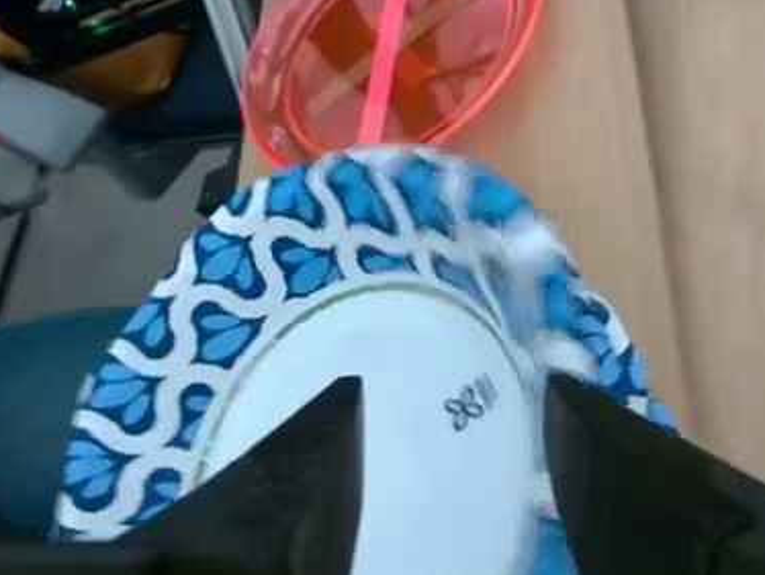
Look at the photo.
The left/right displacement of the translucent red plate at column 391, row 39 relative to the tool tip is 1.4 centimetres to the left.
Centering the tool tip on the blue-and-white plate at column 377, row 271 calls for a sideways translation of 1.8 centimetres to the left.
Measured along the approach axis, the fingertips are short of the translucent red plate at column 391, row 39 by 24.0 centimetres.
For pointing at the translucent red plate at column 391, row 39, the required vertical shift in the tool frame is up.
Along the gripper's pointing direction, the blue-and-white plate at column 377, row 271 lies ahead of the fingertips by 11.4 centimetres.
